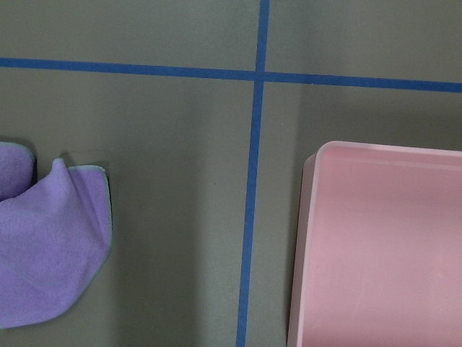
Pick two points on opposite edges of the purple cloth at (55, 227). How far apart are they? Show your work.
Physical size ≈ 16.9 cm
Endpoints: (55, 160), (55, 316)
Size in the image = 316 - 160 = 156 px
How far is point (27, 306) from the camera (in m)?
0.361
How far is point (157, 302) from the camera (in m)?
0.367
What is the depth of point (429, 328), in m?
0.353
